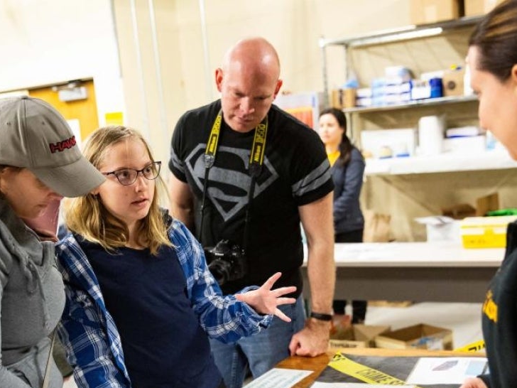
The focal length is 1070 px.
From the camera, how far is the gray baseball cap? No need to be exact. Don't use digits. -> two hundred seven centimetres
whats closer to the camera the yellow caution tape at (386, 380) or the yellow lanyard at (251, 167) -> the yellow caution tape
